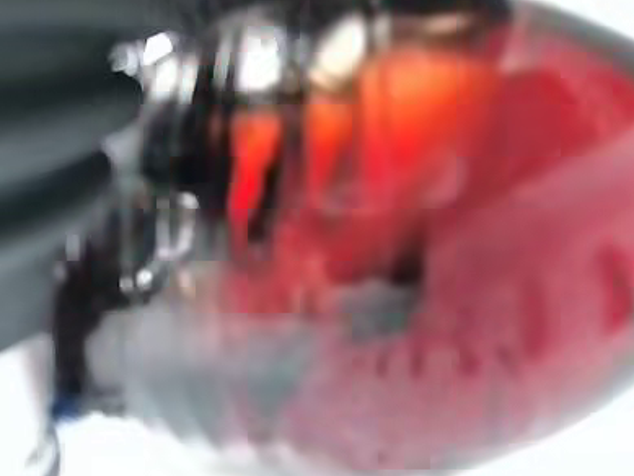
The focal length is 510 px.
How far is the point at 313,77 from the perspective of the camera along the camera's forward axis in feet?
0.241

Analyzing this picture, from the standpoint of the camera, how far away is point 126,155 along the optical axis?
0.080 m

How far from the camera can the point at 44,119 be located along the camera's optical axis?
0.174 feet

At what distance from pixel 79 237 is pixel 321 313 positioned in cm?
4.2

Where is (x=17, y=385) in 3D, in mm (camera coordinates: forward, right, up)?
(78, -51, -25)

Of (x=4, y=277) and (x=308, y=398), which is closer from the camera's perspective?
(x=4, y=277)

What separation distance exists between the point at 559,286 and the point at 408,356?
22 millimetres

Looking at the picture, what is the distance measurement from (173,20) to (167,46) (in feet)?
0.046

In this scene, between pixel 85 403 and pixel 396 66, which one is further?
pixel 85 403

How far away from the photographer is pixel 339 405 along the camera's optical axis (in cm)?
8.7

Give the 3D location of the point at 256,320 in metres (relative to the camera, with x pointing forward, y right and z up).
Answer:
(0.080, -0.009, -0.013)

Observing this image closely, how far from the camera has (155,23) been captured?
62 mm

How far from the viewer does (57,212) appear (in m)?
0.060

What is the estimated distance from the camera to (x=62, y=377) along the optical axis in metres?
0.101

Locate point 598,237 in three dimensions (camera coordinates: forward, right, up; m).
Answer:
(0.076, 0.036, -0.001)

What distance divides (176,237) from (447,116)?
0.131ft

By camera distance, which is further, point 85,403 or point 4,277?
point 85,403

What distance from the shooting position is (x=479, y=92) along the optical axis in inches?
2.83

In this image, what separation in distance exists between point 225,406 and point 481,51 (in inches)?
2.68

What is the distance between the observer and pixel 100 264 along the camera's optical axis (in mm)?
83

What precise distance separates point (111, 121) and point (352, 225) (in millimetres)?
34
